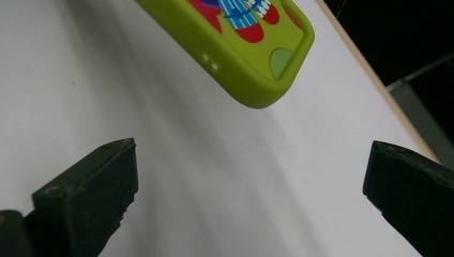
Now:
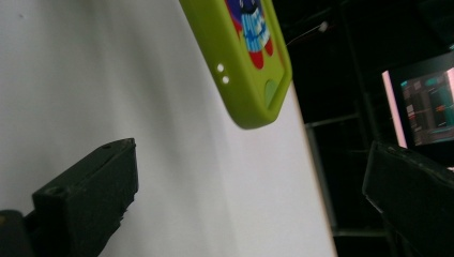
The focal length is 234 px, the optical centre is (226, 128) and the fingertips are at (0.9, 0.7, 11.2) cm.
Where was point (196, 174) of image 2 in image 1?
[251, 168]
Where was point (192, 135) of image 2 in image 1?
[237, 132]
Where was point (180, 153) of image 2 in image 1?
[227, 152]
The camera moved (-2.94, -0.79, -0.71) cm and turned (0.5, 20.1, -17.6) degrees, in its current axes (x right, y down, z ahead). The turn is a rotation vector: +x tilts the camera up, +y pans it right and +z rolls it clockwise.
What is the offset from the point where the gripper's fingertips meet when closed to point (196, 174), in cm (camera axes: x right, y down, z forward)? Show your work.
Match in image 1: (251, 168)
Lens distortion: small
Corrected for the turn = (251, 168) rotated by (-0.5, -20.1, 17.6) degrees = (155, 164)
Disparity in x = 155 - 196 = -41 px
Pixels from centre = 155 - 226 = -71 px
Depth = (focal length * move right - pixels from centre * move ahead) / disparity = (234 * (-2.94) - (-71) * (-0.71)) / (-41) = (-687.96 - 50.41) / (-41) = -738.37 / (-41) = 18.0 cm
Right of the camera = (x - centre x) * depth / focal length = (196 - 226) * 18.0 / 234 = -2.3 cm
Down from the camera = (y - centre y) * depth / focal length = (174 - 128) * 18.0 / 234 = 3.5 cm
Offset = (right, down, depth) - fingertips = (-2.3, 3.5, 18.0) - (0.9, 0.7, 11.2) = (-3.2, 2.8, 6.8) cm
Is that point where the fingertips would close? no
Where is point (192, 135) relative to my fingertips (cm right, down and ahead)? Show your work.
Match in image 1: (237, 132)
Lens distortion: small
Corrected for the turn = (237, 132) rotated by (-0.5, -20.1, 17.6) degrees = (152, 125)
Disparity in x = 152 - 192 = -40 px
Pixels from centre = 152 - 226 = -74 px
Depth = (focal length * move right - pixels from centre * move ahead) / disparity = (234 * (-2.94) - (-74) * (-0.71)) / (-40) = (-687.96 - 52.54) / (-40) = -740.5 / (-40) = 18.5 cm
Right of the camera = (x - centre x) * depth / focal length = (192 - 226) * 18.5 / 234 = -2.7 cm
Down from the camera = (y - centre y) * depth / focal length = (135 - 128) * 18.5 / 234 = 0.6 cm
Offset = (right, down, depth) - fingertips = (-2.7, 0.6, 18.5) - (0.9, 0.7, 11.2) = (-3.6, -0.1, 7.3) cm
Is that point where the fingertips would close? no
